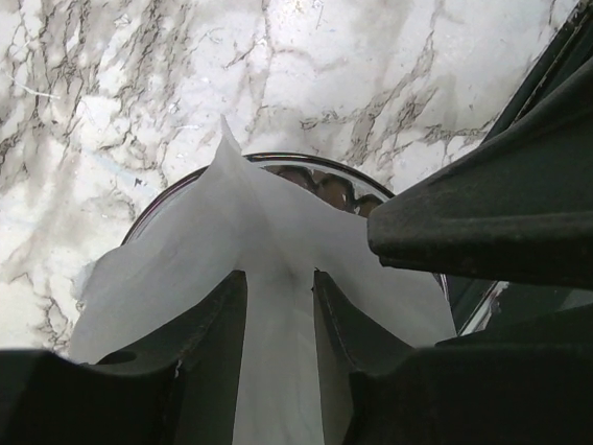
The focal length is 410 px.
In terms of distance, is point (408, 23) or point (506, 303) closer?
point (408, 23)

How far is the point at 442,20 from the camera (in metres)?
0.305

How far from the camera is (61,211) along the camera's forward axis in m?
0.316

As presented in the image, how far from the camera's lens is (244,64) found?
0.304m

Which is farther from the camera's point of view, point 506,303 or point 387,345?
point 506,303

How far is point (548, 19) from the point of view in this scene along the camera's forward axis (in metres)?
0.309

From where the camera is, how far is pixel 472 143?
0.324 metres

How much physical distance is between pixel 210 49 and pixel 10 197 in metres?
0.190

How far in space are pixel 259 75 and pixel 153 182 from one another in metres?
0.114

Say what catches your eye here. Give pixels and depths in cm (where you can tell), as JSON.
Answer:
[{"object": "bench", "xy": [88, 67], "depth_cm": 29.8}, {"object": "dripper", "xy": [308, 170]}]

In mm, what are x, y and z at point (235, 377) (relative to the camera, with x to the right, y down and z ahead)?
(-17, 43, 114)

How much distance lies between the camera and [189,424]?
67 millimetres

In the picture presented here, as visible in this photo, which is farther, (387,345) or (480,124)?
(480,124)

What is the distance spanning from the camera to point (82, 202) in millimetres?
316

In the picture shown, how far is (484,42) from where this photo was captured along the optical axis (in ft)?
1.016

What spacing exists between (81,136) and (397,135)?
240 millimetres

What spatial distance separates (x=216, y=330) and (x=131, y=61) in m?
0.270

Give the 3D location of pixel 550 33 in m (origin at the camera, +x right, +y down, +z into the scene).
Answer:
(0.195, -0.144, 0.311)
